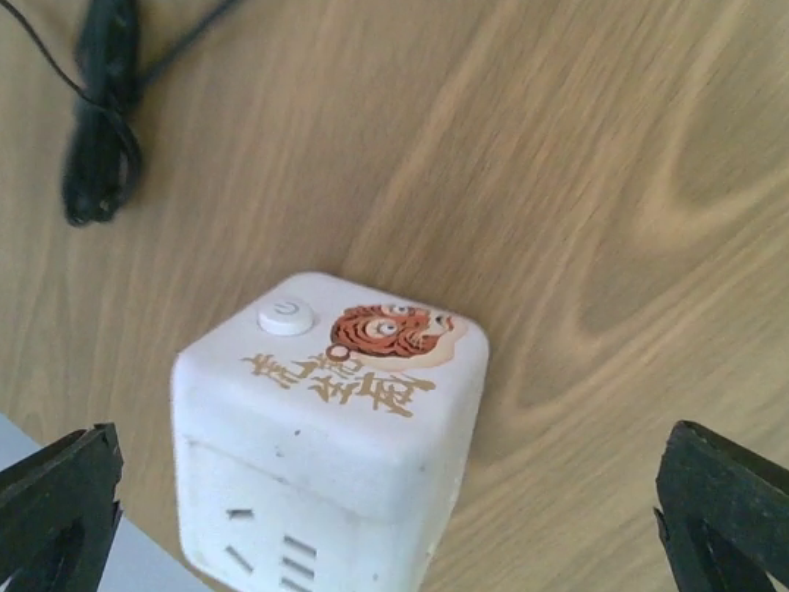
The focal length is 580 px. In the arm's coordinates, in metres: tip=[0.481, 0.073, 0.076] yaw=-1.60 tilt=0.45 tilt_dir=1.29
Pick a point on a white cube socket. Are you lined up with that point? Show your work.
White cube socket: at (327, 406)
Spot straight below the gripper: (409, 428)
Gap right in the image ≈ -0.015 m
Gap up in the image ≈ 0.003 m
Image right, in the arm's axes = (cos(yaw), sin(yaw)) = (cos(-1.60), sin(-1.60)) = (-0.029, -1.000)
Image up, in the arm's axes = (-sin(yaw), cos(yaw)) = (1.000, -0.029)
Move = gap right × image right + gap up × image up = -0.015 × (-0.029, -1.000) + 0.003 × (1.000, -0.029) = (0.003, 0.015) m
New position = tip + move = (0.481, 0.073) + (0.003, 0.015) = (0.484, 0.088) m
Distance to move = √(0.003² + 0.015²) = 0.015 m
Lined up (within 0.02 m)? 0.015 < 0.02, so yes
